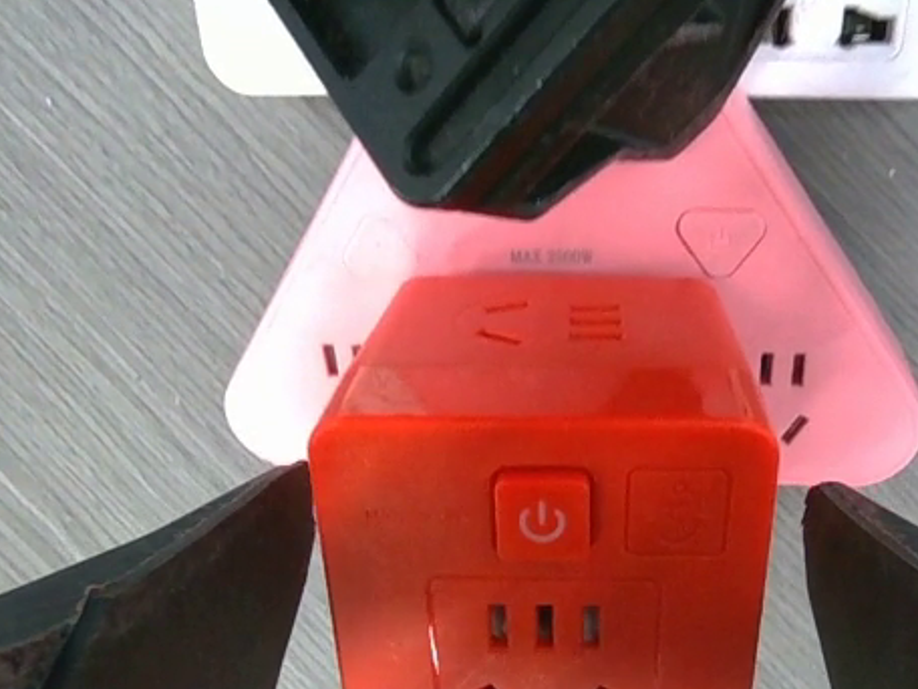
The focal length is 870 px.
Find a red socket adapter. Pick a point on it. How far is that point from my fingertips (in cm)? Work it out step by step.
Where the fingertips would meet: pixel (554, 494), depth ≈ 14.9 cm
Red socket adapter: pixel (546, 452), depth ≈ 11.4 cm
Ahead = object depth - fingertip depth = 11.4 - 14.9 = -3.5 cm
Right of the fingertips ≈ 0.0 cm
Down from the fingertips ≈ -0.9 cm
Straight-line distance = √(ahead² + right² + down²) = √((-3.5)² + 0.0² + (-0.9)²) = 3.6 cm
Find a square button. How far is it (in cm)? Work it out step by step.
Location: (540, 504)
Opposite edges: (496, 514), (590, 514)
Apparent span = 590 - 496 = 94 px
Real span ≈ 1.3 cm
Depth = focal length × real span / apparent span = 870 × 1.3 / 94 = 12.0 cm
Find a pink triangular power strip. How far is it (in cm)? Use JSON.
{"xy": [707, 212], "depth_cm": 16.7}
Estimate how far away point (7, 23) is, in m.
0.221
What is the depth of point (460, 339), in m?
0.139
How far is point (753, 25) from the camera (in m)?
0.123
